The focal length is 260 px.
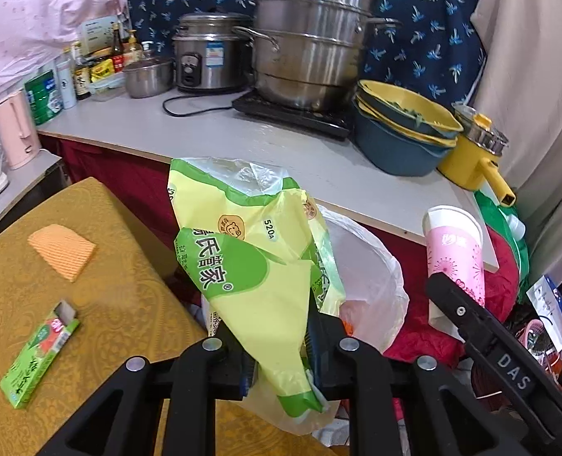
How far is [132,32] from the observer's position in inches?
27.18

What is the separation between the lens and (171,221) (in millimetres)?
728

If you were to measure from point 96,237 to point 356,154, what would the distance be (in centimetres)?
51.9

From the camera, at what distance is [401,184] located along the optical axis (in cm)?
46.0

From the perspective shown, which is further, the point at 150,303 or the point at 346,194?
the point at 346,194

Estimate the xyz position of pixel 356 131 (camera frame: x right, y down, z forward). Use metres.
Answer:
(0.165, -0.212, 0.514)

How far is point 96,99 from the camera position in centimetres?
66.1

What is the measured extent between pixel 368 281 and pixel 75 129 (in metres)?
0.83

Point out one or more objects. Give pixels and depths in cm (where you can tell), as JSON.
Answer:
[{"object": "long pale counter", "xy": [238, 138], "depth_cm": 49.9}, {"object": "gold-patterned desk", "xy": [30, 333]}, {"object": "orange cloth", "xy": [63, 250], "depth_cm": 27.7}, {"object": "yellow pot", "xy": [475, 155], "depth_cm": 43.2}, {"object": "crumpled yellow-green wrapper", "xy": [250, 258]}, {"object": "bag", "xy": [367, 283], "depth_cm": 38.1}]

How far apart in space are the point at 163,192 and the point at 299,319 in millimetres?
672

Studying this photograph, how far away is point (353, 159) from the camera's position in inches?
19.50

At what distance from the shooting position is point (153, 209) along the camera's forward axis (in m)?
0.71

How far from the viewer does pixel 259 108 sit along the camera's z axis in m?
0.54

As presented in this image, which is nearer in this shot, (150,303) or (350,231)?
(150,303)

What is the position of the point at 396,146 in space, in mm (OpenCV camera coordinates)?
(212, -150, 420)

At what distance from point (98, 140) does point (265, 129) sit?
40.8cm

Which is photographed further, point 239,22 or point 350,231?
point 239,22

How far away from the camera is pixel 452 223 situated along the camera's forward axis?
0.16m
